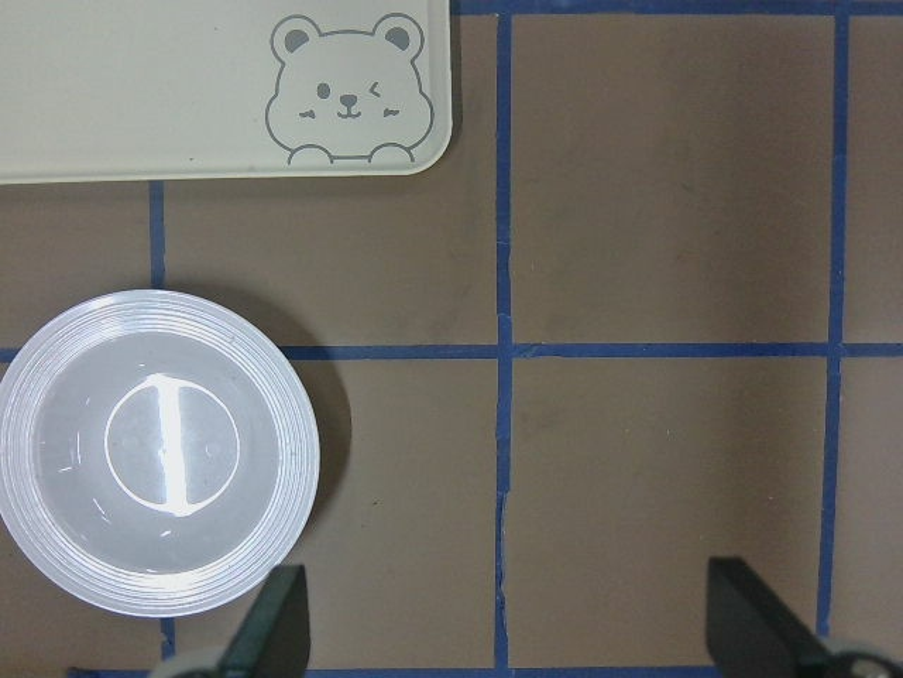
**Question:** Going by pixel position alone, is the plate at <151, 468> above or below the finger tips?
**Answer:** The plate at <151, 468> appears above the finger tips in the photo.

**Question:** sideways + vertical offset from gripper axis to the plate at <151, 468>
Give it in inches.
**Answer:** Aligning the claw with the plate at <151, 468> in the end effector's frame takes 9.1 inches left and 2.7 inches down.

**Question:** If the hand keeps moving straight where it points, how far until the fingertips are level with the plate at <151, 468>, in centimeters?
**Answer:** About 30.4 centimeters.

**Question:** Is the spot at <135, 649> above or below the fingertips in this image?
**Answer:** The spot at <135, 649> appears below the fingertips in the image.

